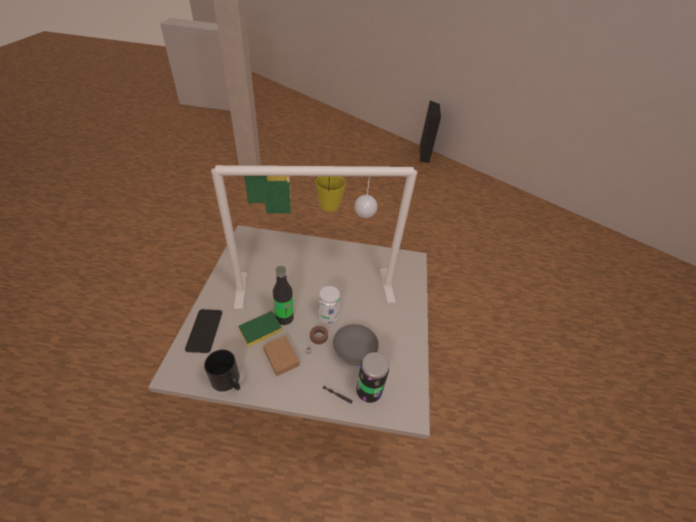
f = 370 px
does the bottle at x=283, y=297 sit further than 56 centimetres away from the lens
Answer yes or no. yes
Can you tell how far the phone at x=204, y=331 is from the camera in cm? 115.5
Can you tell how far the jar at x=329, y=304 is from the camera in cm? 114.5
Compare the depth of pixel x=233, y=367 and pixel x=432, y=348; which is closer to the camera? pixel x=233, y=367
